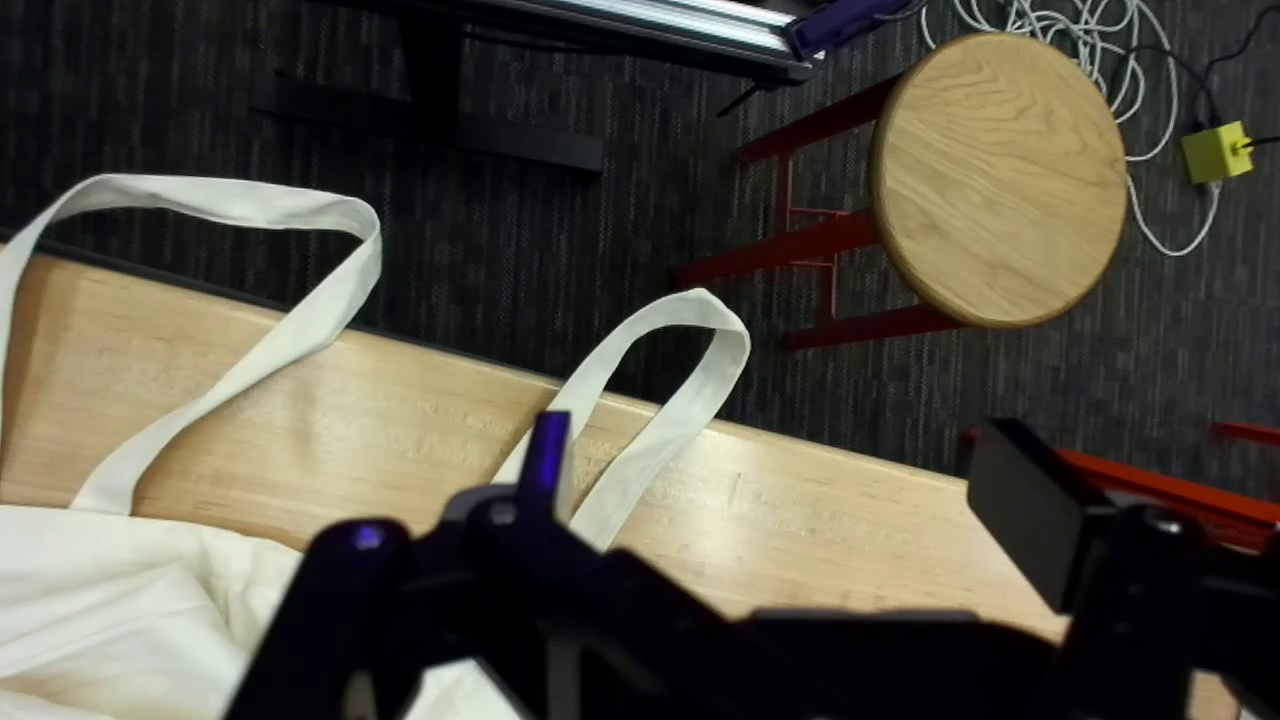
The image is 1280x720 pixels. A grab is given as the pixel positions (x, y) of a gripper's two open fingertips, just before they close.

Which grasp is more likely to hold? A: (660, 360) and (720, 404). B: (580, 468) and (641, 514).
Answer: B

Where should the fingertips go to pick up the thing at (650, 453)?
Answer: [[582, 431], [677, 503]]

